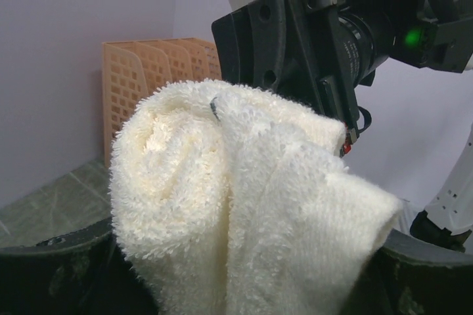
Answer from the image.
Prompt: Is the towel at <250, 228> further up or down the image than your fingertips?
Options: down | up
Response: down

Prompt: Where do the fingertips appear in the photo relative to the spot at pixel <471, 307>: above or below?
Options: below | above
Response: above

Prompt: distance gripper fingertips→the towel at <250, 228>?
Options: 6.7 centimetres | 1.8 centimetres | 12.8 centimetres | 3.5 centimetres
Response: 6.7 centimetres

